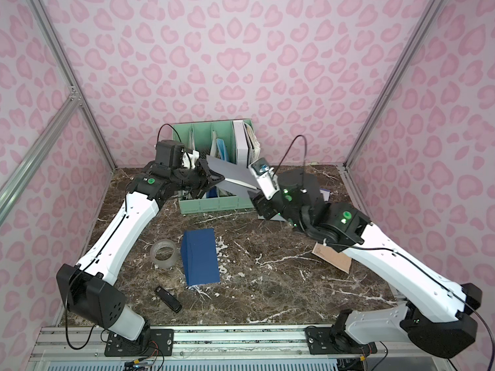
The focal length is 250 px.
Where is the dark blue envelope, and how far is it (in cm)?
(200, 261), 92.0 cm
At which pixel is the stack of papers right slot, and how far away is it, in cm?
(253, 143), 94.6 cm
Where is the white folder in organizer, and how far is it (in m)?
(241, 141), 0.950 m
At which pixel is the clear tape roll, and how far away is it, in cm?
(162, 242), 93.2 cm
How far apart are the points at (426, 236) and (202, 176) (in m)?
0.786
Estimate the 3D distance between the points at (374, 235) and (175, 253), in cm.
64.8
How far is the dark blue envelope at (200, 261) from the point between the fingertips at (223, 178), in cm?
36.4
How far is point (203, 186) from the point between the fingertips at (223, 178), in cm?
9.1
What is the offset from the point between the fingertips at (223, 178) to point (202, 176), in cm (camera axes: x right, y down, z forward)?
-5.9, -0.2, -8.4
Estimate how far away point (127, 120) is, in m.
1.077
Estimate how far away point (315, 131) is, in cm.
112.9
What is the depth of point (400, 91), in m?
0.922
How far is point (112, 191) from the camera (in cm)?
114.7
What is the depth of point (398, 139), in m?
0.945
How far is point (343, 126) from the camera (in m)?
1.106
